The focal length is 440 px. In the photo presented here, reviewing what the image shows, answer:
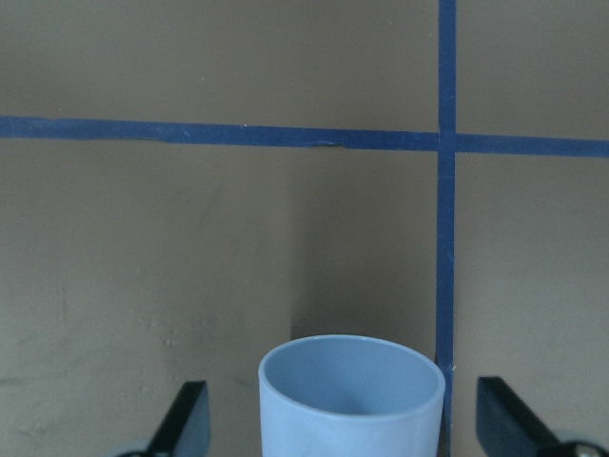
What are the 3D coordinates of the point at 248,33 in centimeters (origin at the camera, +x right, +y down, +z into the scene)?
(-2.8, -9.6, 21.7)

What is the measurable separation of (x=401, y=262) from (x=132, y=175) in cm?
14.1

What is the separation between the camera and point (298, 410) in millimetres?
163

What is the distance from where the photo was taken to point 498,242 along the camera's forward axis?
241 millimetres

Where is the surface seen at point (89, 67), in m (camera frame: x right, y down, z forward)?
(-0.101, -0.076, 0.206)

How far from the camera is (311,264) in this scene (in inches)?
8.89

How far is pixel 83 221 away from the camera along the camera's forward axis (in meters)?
0.208

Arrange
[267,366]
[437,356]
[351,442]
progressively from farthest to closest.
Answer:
[437,356] → [267,366] → [351,442]

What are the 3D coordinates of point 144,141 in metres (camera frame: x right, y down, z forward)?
(-0.077, -0.042, 0.211)

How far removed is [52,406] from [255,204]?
137mm

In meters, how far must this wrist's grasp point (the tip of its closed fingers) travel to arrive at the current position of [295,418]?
0.021

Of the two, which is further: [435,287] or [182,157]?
[435,287]

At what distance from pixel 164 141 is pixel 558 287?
22.6 cm

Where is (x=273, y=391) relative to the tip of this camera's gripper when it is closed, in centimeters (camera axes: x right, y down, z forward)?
(-2.5, 0.5, 1.2)

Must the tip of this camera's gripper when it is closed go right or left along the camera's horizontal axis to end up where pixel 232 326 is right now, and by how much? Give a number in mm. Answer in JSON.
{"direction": "left", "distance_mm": 49}

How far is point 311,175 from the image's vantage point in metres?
0.224

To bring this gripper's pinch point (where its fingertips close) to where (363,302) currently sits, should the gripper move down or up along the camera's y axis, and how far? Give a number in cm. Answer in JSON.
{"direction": "up", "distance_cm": 2.0}

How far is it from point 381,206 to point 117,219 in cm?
13.1

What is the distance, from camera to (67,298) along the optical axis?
0.209m

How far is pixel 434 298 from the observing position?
23.7 cm

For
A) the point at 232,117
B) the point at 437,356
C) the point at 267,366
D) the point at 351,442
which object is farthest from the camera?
the point at 437,356

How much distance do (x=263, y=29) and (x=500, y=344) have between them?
0.682 ft

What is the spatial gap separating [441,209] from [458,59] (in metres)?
0.080

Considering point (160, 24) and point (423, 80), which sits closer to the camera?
point (160, 24)

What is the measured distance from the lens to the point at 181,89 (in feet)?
0.698

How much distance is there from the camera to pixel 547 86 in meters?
0.242

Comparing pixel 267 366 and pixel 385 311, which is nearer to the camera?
pixel 267 366
